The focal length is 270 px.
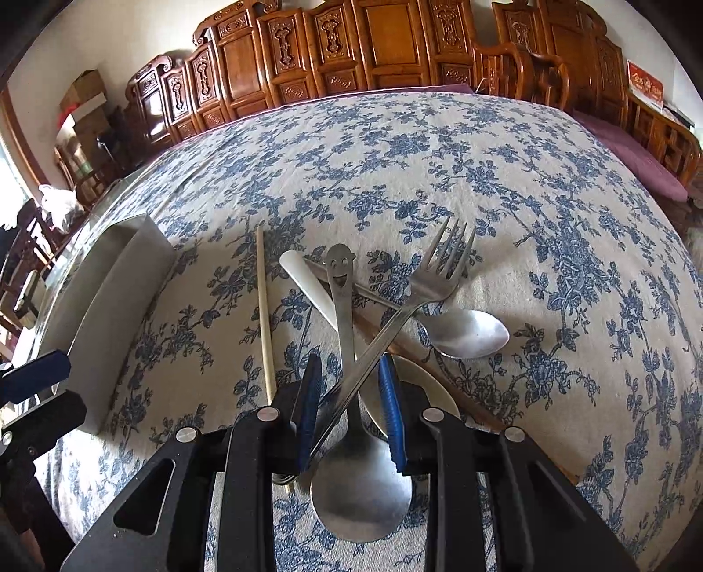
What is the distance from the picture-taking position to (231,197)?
0.893ft

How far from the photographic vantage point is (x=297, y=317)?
161 mm

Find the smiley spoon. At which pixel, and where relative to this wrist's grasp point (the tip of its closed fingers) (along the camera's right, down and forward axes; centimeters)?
(347, 326), offset (-0.2, -2.1, 1.0)

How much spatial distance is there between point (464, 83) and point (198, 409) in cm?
125.5

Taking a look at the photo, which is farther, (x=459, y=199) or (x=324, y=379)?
(x=459, y=199)

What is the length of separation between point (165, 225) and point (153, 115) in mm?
1659

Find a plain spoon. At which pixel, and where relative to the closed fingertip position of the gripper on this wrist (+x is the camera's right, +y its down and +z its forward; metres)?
[466, 335], offset (0.059, -0.017, 0.002)

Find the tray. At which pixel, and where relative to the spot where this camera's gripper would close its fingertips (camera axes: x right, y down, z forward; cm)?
(123, 308), offset (-19.0, -2.7, 3.8)

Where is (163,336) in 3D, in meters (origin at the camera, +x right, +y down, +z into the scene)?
(-0.145, 0.031, 0.174)

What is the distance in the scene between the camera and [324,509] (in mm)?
89

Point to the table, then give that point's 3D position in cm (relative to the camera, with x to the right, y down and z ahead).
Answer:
(483,176), at (12.5, -11.2, 21.2)

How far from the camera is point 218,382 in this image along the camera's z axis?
5.67 inches

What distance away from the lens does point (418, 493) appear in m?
0.094

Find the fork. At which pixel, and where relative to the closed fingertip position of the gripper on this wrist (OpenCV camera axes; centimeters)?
(440, 273), offset (5.3, -5.1, 2.8)

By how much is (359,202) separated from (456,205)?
79mm

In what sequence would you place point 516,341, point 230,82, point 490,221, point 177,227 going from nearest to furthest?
1. point 516,341
2. point 490,221
3. point 177,227
4. point 230,82

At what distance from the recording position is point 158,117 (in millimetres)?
1085

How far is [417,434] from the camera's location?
0.071m

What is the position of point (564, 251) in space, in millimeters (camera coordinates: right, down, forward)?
(156, -33, 149)

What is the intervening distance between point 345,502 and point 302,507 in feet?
0.074

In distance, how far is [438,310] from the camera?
145mm

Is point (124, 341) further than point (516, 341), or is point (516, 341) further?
point (124, 341)
